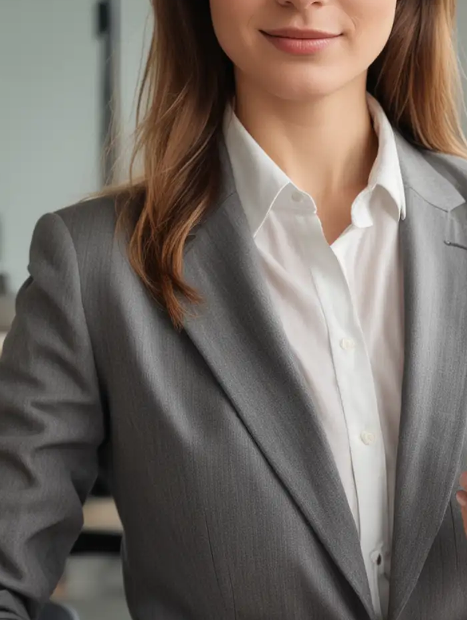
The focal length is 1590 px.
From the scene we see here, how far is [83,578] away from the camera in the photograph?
22.4 feet

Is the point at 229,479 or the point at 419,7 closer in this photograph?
the point at 229,479

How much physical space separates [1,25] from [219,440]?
5910 mm

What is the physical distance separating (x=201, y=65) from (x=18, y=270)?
584 centimetres

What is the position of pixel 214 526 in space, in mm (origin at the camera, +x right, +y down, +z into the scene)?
(-18, 204, 1500)

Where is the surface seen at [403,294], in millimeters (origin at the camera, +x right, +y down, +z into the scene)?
(174, -15, 1616)

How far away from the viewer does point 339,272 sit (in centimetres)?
162

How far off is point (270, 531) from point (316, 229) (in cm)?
33

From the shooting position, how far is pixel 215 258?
5.27 ft

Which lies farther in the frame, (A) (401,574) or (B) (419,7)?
(B) (419,7)

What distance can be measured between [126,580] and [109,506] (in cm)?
298

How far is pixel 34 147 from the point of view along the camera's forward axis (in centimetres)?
704

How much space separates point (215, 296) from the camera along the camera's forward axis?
62.1 inches

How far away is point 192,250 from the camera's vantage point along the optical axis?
1611 mm

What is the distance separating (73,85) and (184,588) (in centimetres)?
539

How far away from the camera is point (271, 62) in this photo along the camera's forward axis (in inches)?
61.5

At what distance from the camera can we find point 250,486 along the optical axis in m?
1.49

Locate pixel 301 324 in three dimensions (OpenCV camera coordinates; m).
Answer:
(0.07, 0.01, 1.61)

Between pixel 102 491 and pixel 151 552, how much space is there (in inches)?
130

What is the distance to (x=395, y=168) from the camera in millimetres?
1671
